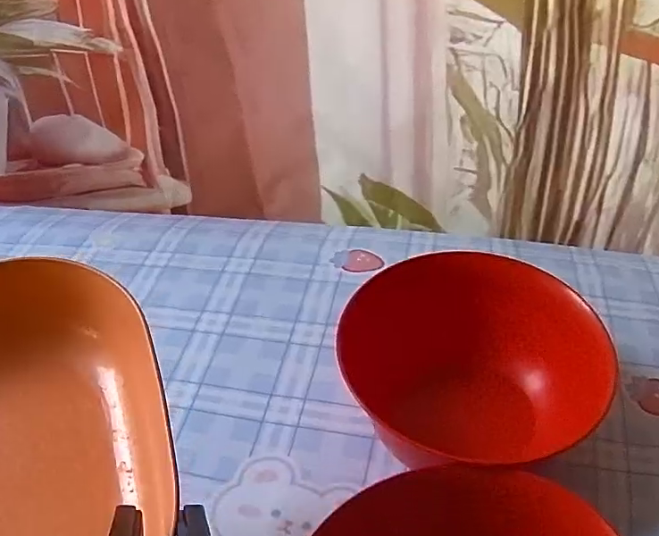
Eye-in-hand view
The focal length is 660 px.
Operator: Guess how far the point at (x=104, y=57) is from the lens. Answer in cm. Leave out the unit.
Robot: 48
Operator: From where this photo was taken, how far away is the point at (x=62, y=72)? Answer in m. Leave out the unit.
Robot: 0.50
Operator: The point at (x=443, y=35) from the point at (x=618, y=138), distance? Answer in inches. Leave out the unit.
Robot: 5
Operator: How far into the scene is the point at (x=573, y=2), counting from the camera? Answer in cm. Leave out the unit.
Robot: 38
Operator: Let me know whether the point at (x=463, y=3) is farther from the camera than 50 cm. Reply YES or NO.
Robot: NO
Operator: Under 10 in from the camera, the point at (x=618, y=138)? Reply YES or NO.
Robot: NO
